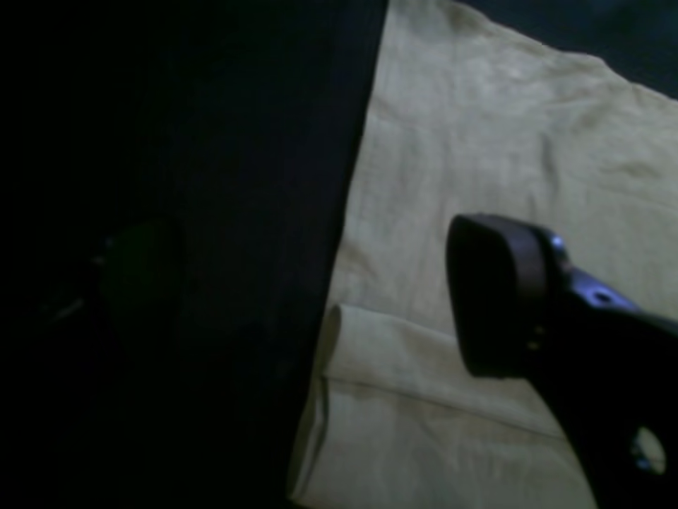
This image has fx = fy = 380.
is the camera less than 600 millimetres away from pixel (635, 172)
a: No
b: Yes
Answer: b
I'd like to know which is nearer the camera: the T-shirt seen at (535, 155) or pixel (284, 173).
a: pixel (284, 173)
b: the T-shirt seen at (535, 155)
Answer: a
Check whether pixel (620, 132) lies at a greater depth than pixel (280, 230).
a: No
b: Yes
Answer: b
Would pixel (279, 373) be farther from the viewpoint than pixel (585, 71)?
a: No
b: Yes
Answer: a
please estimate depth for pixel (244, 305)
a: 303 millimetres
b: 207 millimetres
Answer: b
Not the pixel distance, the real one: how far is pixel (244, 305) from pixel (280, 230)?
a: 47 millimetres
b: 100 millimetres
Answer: a
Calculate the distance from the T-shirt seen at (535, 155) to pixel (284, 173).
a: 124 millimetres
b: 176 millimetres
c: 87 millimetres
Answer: b
